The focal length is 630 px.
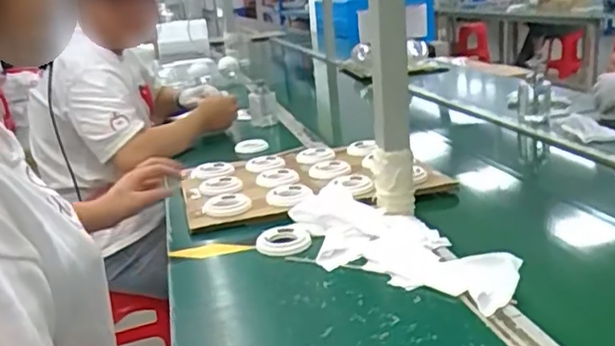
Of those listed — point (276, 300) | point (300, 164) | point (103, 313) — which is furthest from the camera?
point (300, 164)

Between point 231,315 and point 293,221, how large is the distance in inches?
9.87

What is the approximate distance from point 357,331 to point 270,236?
28.3cm

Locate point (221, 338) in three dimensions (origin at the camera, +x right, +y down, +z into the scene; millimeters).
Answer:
(-89, 172, 658)

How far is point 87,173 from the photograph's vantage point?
1491 millimetres

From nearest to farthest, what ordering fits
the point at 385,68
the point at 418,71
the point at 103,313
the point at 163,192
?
the point at 103,313, the point at 385,68, the point at 163,192, the point at 418,71

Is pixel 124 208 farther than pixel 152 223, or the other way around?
pixel 152 223

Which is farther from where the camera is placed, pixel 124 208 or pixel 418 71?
pixel 418 71

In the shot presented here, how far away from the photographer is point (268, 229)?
2.996ft

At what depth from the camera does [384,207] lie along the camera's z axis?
3.027 feet

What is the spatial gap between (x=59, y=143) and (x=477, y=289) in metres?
1.097

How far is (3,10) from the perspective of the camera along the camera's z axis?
0.439 metres

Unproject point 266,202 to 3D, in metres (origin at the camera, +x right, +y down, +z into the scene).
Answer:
(-0.066, 0.048, 1.020)

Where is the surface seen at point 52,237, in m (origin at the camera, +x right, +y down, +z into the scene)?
(-0.212, 0.054, 0.524)

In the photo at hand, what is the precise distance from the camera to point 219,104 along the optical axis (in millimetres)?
1641

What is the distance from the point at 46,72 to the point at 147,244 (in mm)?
476

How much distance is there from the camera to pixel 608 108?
1495 millimetres

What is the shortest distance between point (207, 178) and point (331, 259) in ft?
1.381

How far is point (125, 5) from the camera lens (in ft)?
5.072

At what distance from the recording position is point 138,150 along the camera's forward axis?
1.395 meters

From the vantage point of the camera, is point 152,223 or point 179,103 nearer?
point 152,223

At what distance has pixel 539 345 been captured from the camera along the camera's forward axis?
58.9cm

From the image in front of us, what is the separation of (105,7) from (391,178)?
100.5 centimetres
